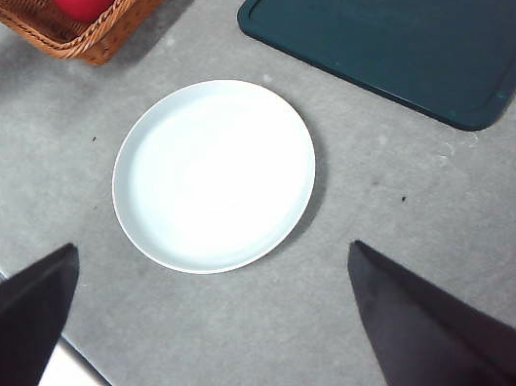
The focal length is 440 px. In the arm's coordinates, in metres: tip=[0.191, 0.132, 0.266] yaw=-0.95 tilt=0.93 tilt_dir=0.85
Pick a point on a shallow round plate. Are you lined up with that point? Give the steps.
Shallow round plate: at (214, 176)
Spot straight below the gripper: (305, 352)
Offset right in the image ≈ -0.067 m
Offset up in the image ≈ 0.145 m
Image right, in the arm's axes = (cos(yaw), sin(yaw)) = (cos(-0.95), sin(-0.95)) = (0.582, -0.813)
Image up, in the arm's axes = (-sin(yaw), cos(yaw)) = (0.813, 0.582)
Move = offset right * image right + offset up * image up = -0.067 * (0.582, -0.813) + 0.145 * (0.813, 0.582) = (0.079, 0.139) m
New position = tip + move = (0.191, 0.132) + (0.079, 0.139) = (0.270, 0.271) m
Length of the move = sqrt(0.079^2 + 0.139^2) = 0.160 m
Lined up (within 0.02 m)? 0.160 >= 0.02, so no
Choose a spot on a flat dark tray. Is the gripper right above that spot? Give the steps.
Flat dark tray: at (386, 20)
Spot straight below the gripper: (305, 352)
Offset right in the image ≈ 0.107 m
Offset up in the image ≈ 0.292 m
Image right, in the arm's axes = (cos(yaw), sin(yaw)) = (cos(-0.95), sin(-0.95)) = (0.582, -0.813)
Image up, in the arm's axes = (-sin(yaw), cos(yaw)) = (0.813, 0.582)
Move = offset right * image right + offset up * image up = 0.107 * (0.582, -0.813) + 0.292 * (0.813, 0.582) = (0.300, 0.083) m
New position = tip + move = (0.191, 0.132) + (0.300, 0.083) = (0.491, 0.215) m
Length of the move = sqrt(0.300^2 + 0.083^2) = 0.311 m
Lined up (within 0.02 m)? 0.311 >= 0.02, so no
